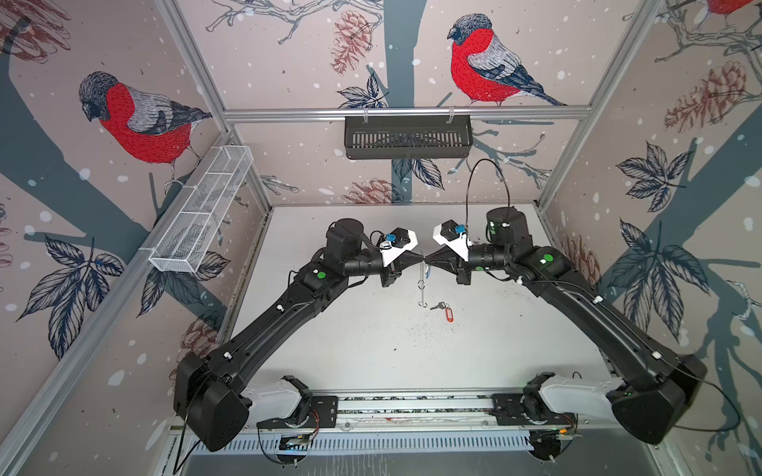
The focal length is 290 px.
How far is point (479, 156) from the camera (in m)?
1.112
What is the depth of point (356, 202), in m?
1.293
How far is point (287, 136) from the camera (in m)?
1.061
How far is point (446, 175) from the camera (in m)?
1.191
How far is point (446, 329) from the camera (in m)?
0.891
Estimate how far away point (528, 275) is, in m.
0.503
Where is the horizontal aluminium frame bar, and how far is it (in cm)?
(507, 114), 97.2 cm
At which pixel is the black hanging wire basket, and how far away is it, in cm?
(382, 139), 109.9 cm
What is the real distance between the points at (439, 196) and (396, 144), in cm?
31.3
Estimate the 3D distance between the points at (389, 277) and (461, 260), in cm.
15.3
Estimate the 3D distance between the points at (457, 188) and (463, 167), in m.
0.100
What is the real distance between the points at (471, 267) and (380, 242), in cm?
20.5
